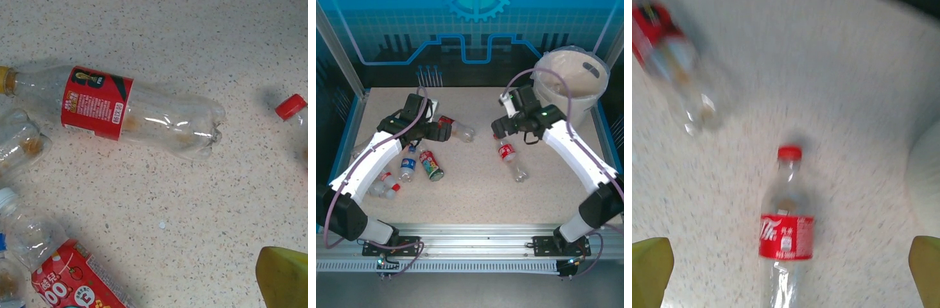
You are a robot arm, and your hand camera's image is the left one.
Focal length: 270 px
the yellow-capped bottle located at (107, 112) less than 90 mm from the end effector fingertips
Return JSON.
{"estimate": false}
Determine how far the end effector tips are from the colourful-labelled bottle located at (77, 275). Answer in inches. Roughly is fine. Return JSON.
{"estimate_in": 6}
